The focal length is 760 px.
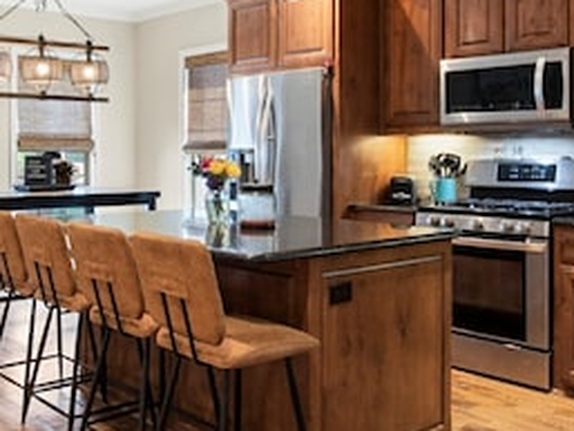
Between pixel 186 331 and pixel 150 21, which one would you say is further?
pixel 150 21

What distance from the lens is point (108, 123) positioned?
7.47m

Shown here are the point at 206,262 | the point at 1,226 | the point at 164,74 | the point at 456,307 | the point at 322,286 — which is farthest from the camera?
the point at 164,74

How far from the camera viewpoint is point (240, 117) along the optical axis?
208 inches

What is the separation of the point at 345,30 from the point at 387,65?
16.4 inches

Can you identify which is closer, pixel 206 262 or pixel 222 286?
pixel 206 262

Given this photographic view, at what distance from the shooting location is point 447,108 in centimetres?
466

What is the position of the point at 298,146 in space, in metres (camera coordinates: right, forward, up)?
(0.06, 4.90, 0.45)

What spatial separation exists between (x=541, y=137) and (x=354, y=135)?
42.5 inches

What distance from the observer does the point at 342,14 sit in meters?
4.76

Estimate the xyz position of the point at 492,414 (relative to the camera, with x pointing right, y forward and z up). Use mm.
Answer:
(936, 3792, -919)

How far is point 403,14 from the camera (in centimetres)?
491

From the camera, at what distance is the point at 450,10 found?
15.3 ft

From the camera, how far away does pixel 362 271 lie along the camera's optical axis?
292 centimetres

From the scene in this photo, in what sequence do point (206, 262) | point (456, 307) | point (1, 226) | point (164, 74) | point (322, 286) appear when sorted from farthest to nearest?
point (164, 74)
point (456, 307)
point (1, 226)
point (322, 286)
point (206, 262)

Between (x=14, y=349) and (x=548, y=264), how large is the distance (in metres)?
3.04

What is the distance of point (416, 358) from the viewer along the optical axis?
10.6 feet

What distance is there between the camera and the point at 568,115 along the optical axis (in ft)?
13.7

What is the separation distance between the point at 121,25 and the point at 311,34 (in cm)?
328

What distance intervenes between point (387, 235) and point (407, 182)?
203cm

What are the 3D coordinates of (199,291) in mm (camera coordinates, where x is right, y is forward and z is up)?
(-276, 2351, -233)

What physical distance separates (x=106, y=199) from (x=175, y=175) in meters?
1.82

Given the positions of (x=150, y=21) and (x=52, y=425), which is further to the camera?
(x=150, y=21)
